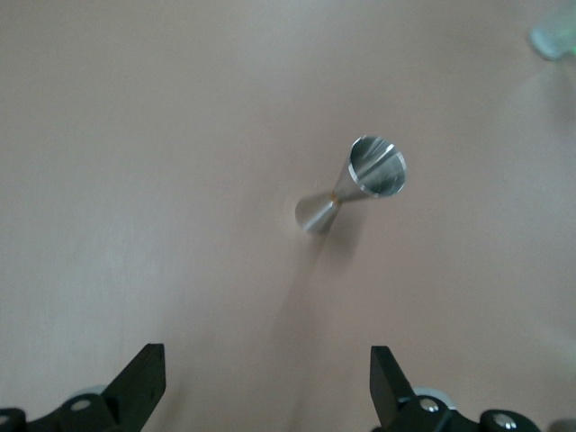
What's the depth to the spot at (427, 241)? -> 38.9 cm
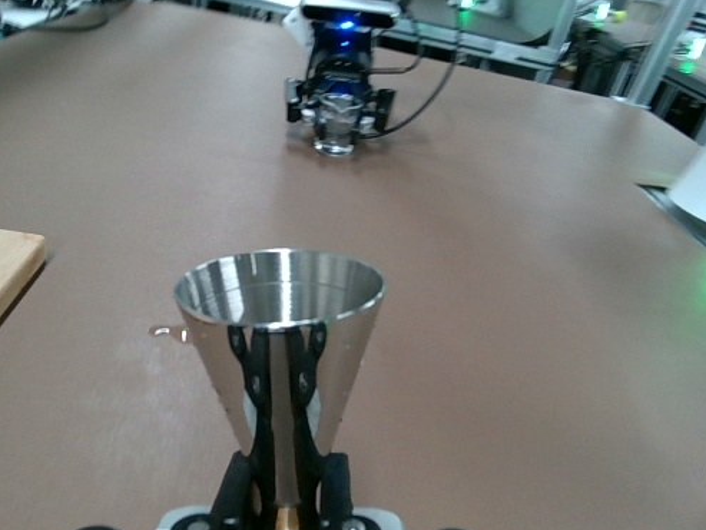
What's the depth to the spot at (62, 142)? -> 53.7 cm
